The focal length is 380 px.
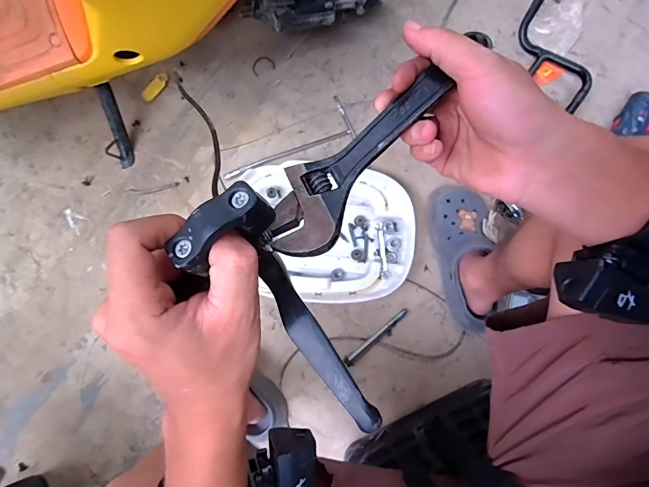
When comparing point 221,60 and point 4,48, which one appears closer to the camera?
point 4,48

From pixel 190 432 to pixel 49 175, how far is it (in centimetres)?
81.7

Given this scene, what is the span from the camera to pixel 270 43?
0.849 m

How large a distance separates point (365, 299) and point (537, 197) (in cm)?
46.5

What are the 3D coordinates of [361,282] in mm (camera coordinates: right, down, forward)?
(68, 72, 708)

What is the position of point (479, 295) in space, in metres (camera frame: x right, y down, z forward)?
(0.262, 0.087, 0.645)

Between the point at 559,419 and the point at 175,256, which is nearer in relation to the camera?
the point at 175,256

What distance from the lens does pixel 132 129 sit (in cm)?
81.1

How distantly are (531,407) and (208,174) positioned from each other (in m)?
0.680

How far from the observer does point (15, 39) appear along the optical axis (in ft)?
1.926

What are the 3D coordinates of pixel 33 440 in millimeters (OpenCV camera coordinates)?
(-518, 351, 680)

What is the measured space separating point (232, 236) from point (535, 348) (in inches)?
13.13

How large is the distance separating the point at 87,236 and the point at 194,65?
1.425ft

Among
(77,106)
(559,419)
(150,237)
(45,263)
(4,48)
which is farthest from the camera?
(77,106)

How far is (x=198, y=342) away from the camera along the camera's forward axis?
18.2 cm

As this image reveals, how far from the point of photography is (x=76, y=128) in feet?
2.713

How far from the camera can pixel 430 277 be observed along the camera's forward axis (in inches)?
28.95

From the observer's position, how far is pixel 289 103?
0.824 m

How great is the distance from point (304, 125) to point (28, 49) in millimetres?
473

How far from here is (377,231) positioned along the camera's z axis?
74.2 cm

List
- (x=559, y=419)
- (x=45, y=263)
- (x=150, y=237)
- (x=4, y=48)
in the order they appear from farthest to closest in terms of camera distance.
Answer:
(x=45, y=263)
(x=4, y=48)
(x=559, y=419)
(x=150, y=237)

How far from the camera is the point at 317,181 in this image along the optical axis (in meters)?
0.226
